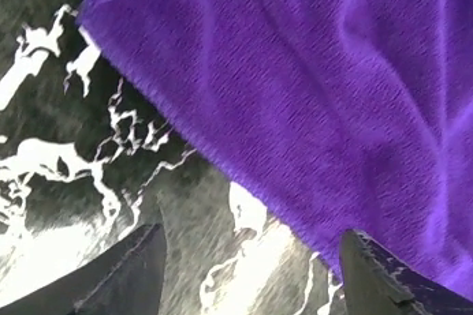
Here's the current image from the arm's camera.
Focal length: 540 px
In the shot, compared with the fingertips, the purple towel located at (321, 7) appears higher.
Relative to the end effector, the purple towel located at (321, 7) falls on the right.
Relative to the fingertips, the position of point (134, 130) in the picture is higher.
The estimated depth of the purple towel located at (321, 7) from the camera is 19.2 centimeters.
